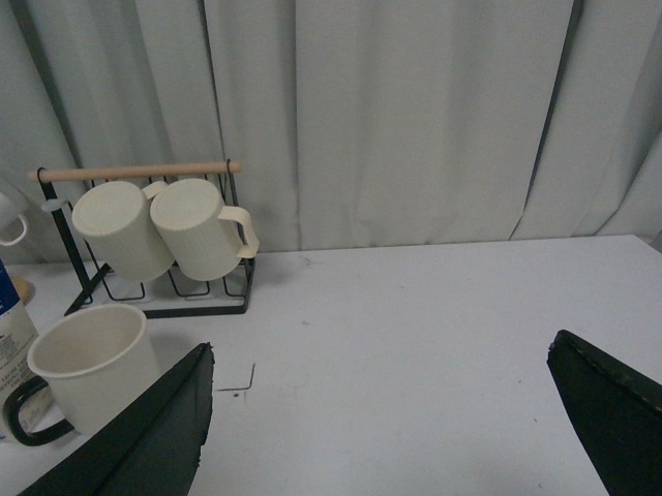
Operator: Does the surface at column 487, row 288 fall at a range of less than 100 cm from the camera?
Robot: Yes.
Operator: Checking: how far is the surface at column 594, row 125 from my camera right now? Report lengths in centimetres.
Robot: 53.8 cm.
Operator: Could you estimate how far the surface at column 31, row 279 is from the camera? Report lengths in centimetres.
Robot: 60.2 cm.
